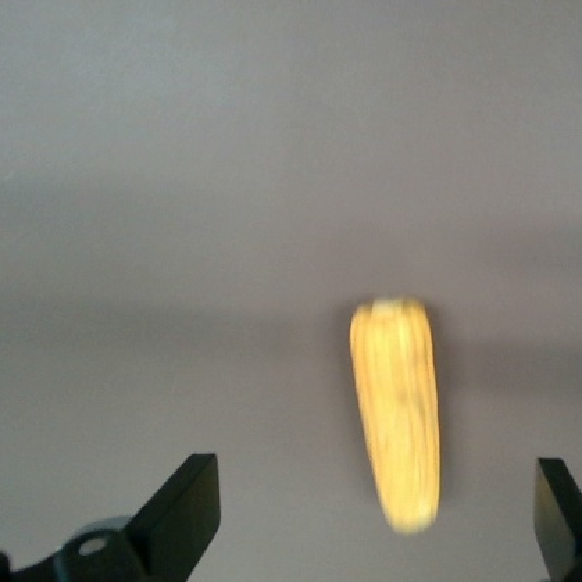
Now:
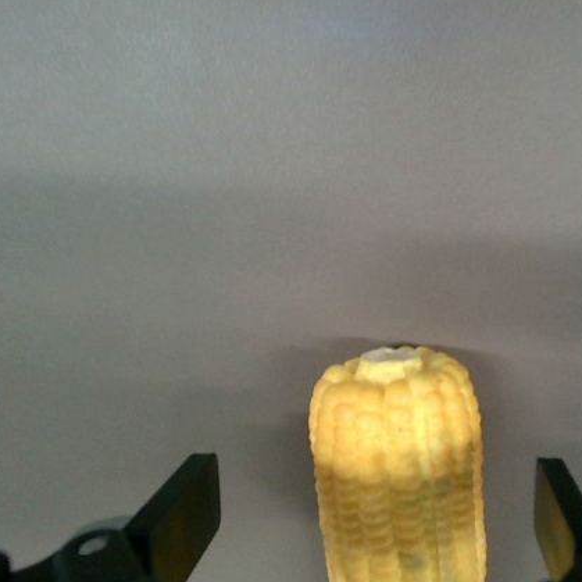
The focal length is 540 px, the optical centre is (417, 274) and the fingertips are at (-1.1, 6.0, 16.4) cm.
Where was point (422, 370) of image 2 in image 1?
[403, 313]
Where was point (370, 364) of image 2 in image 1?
[377, 307]
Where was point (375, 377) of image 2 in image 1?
[380, 316]
